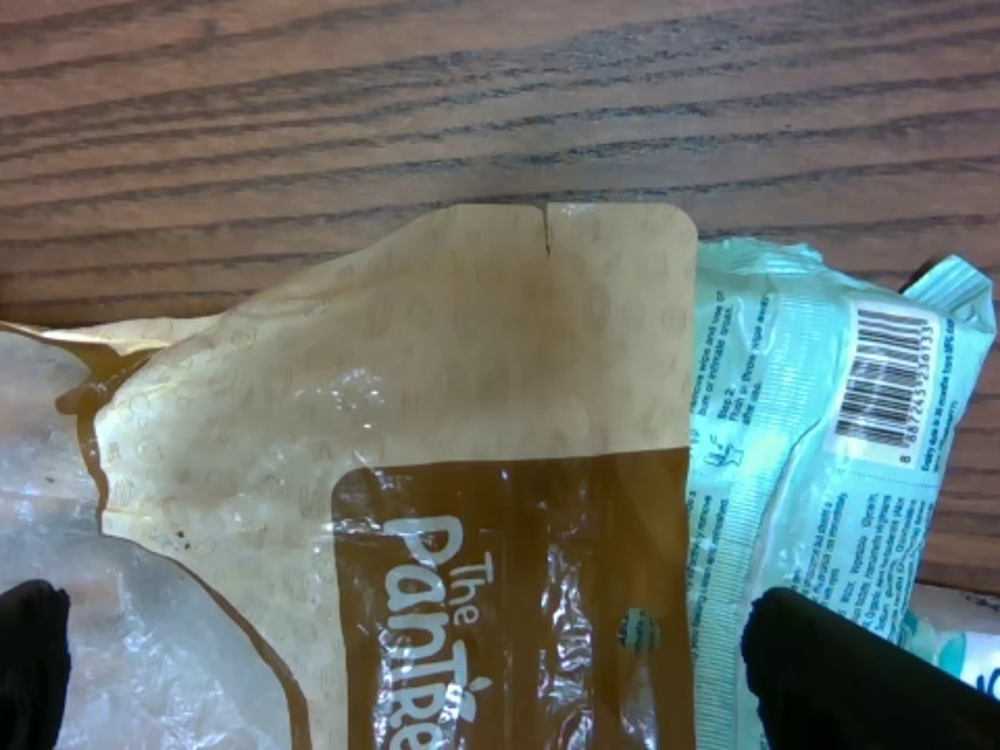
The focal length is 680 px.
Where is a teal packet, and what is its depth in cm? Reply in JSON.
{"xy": [840, 361], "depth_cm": 12.1}
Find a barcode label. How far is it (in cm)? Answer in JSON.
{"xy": [878, 436], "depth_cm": 12.1}
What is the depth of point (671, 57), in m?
0.14
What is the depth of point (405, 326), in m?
0.11
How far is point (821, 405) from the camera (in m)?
0.12
